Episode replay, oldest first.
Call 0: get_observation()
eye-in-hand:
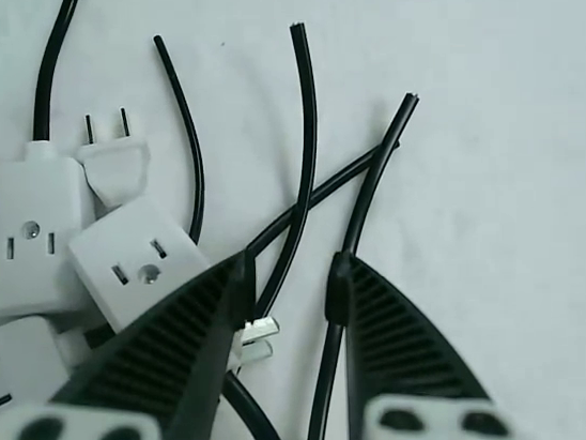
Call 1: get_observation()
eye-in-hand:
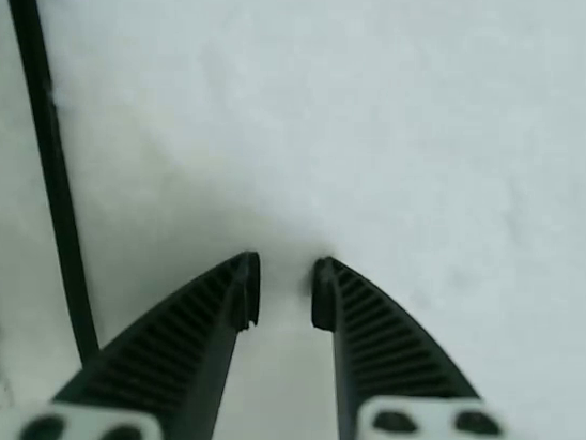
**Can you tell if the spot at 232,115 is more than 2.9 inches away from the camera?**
yep

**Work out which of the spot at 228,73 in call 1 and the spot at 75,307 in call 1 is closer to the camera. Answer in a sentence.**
The spot at 228,73 in call 1 is the nearer one.

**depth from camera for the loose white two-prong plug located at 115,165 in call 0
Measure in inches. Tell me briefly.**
Close to 6.6 inches.

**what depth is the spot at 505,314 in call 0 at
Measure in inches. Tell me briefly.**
Looks like 7.0 inches.

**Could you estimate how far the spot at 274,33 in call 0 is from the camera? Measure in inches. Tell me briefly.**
Close to 7.8 inches.

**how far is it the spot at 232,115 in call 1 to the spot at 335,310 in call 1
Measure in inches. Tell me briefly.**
2.2 inches or so.

